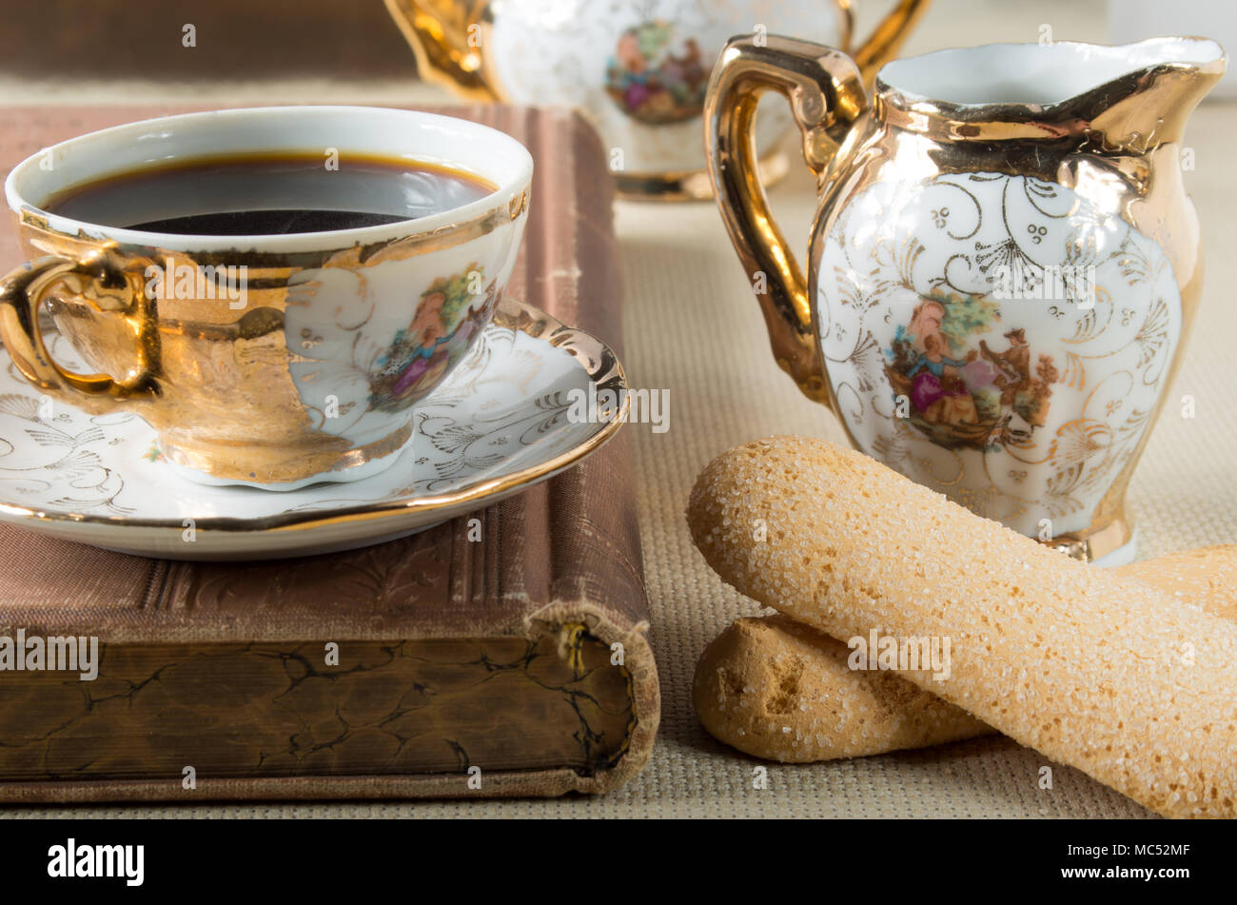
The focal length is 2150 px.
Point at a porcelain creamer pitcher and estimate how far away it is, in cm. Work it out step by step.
Position in the image: (984, 260)
Edges: (802, 41), (1132, 557)
Size in the image = sqrt((1132 - 802)**2 + (557 - 41)**2) = 612 px
True size ~ 9.4 cm
Distance from the camera = focal length * true size / size in the image = 2150 * 9.4 / 612 = 33.0 cm
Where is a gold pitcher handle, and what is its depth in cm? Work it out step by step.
Position in the image: (742, 186)
Edges: (772, 35), (813, 398)
Size in the image = sqrt((813 - 772)**2 + (398 - 35)**2) = 365 px
True size ~ 6.1 cm
Distance from the camera = focal length * true size / size in the image = 2150 * 6.1 / 365 = 35.9 cm
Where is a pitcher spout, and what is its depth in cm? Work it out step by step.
Position in the image: (1153, 91)
Edges: (1099, 135), (1215, 42)
Size in the image = sqrt((1215 - 1099)**2 + (135 - 42)**2) = 149 px
True size ~ 2.2 cm
Distance from the camera = focal length * true size / size in the image = 2150 * 2.2 / 149 = 31.7 cm
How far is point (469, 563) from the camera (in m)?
0.292
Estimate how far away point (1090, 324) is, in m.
0.324
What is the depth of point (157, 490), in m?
0.301
